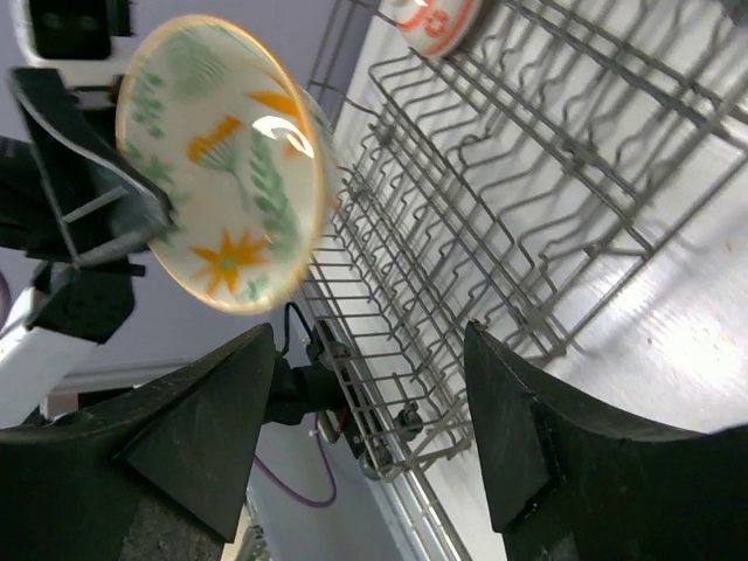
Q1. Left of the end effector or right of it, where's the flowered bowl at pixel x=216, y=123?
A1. left

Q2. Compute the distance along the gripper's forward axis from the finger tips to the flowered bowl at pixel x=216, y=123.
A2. 11.1 cm

